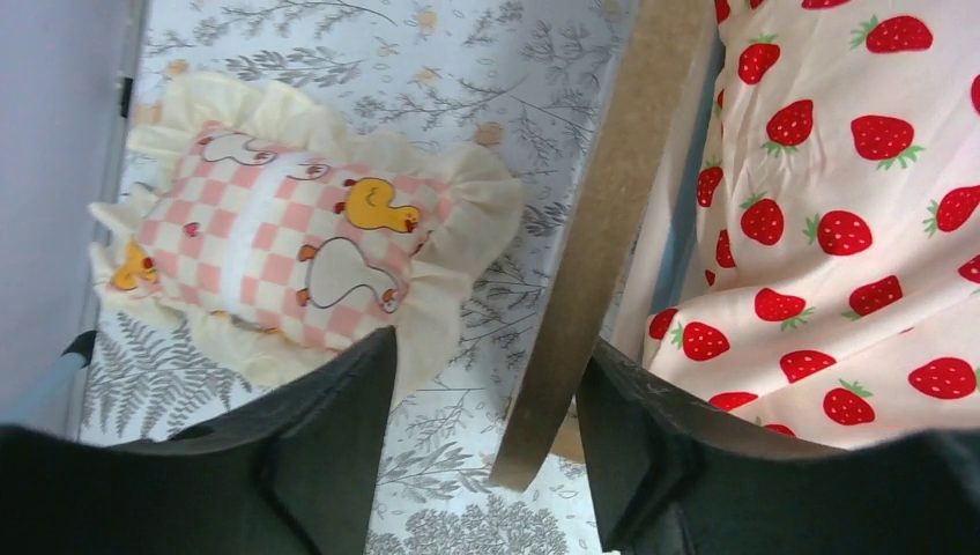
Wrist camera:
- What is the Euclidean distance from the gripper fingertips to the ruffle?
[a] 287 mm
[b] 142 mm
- [a] 287 mm
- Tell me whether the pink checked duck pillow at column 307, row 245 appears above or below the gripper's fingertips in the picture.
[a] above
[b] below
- [a] above
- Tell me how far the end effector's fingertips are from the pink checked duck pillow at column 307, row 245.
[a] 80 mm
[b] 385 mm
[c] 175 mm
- [c] 175 mm
